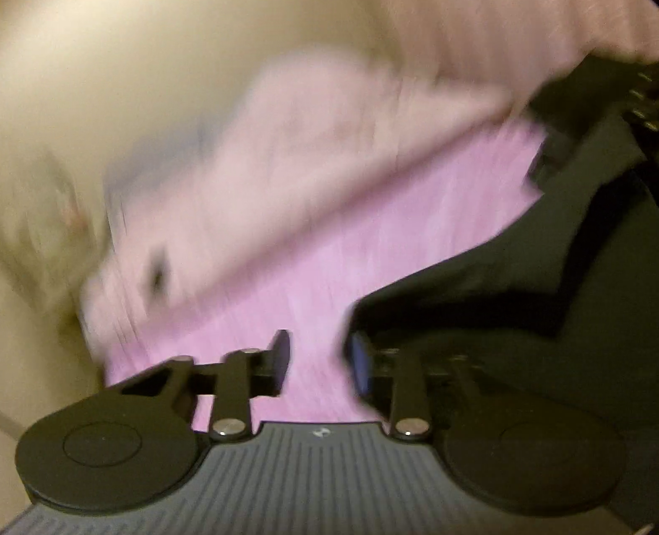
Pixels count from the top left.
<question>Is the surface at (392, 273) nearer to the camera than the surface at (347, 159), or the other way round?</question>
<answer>surface at (392, 273)</answer>
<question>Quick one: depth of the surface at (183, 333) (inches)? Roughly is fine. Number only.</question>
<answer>27</answer>
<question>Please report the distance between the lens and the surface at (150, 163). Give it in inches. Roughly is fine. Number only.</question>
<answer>45</answer>
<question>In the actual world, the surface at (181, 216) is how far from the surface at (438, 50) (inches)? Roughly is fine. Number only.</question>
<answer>55</answer>
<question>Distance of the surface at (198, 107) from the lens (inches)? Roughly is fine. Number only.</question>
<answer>43</answer>
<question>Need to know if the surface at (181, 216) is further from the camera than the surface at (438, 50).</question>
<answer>no</answer>
